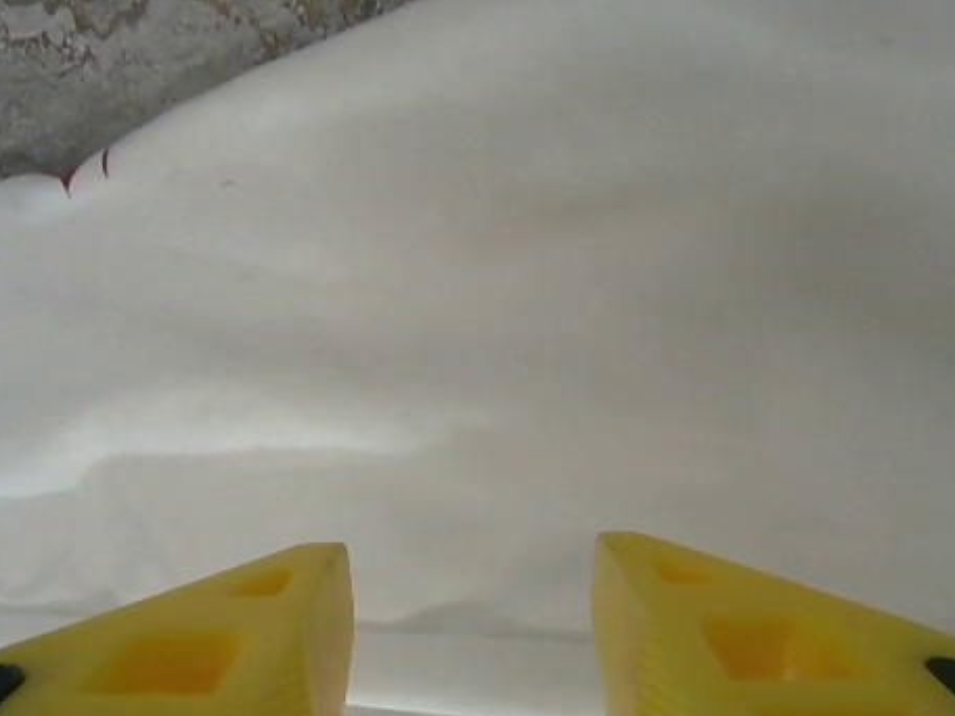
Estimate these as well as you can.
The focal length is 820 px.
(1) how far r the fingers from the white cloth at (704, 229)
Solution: 6.1 centimetres
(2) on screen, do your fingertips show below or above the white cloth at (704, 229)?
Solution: below
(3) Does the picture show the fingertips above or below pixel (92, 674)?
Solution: above
